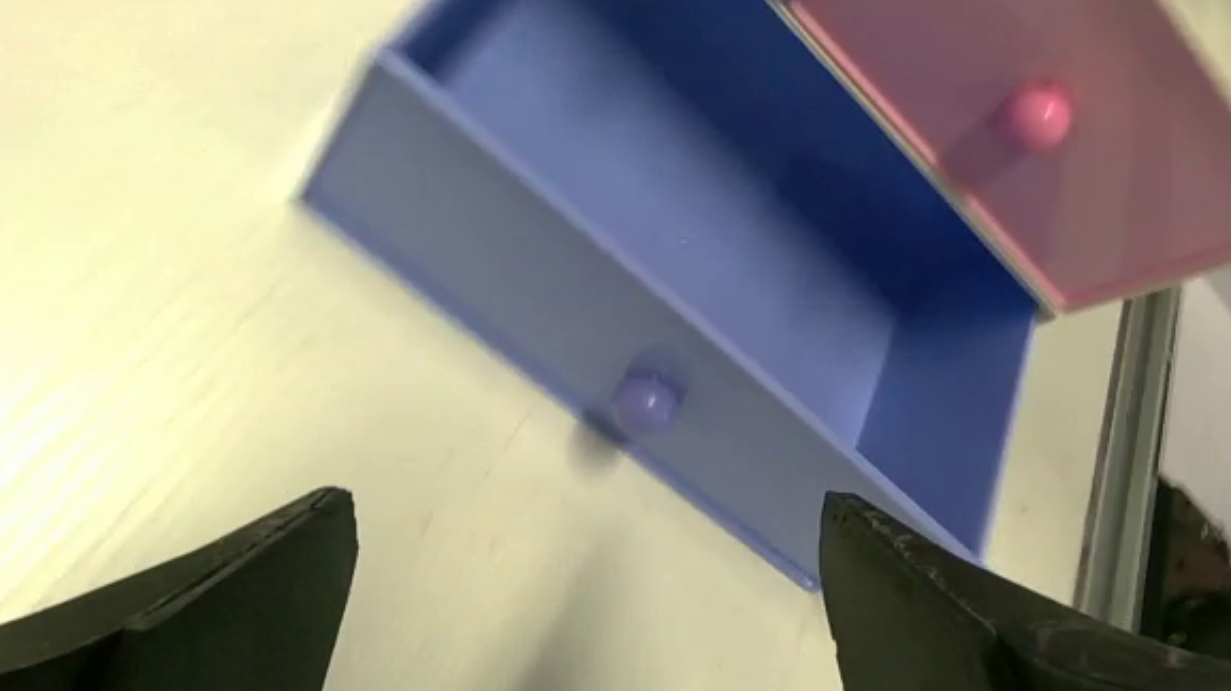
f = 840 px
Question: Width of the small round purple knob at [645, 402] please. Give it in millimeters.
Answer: 20 millimeters.

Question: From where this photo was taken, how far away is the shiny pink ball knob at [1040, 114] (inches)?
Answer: 9.4 inches.

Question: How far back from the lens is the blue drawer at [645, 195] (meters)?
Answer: 0.309 meters.

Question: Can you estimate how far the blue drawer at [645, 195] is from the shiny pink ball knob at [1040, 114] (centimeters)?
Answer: 13.1 centimeters.

